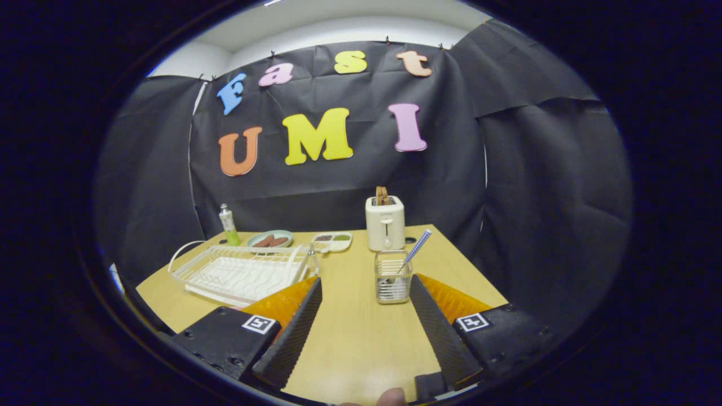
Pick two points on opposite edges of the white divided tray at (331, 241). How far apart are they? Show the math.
Actual size: about 14.4 cm
Edges: (314, 243), (351, 241)
Size in pixels = sqrt((351 - 314)^2 + (243 - 241)^2) = 37 px
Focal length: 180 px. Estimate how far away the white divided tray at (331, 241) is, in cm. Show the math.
Distance = focal length * actual size / size in pixels = 180 * 14.4 / 37 = 70.1 cm
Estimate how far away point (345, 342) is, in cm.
21.1
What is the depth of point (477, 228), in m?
0.916
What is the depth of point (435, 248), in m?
0.579
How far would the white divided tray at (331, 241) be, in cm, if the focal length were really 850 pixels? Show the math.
Distance = focal length * actual size / size in pixels = 850 * 14.4 / 37 = 330.8 cm
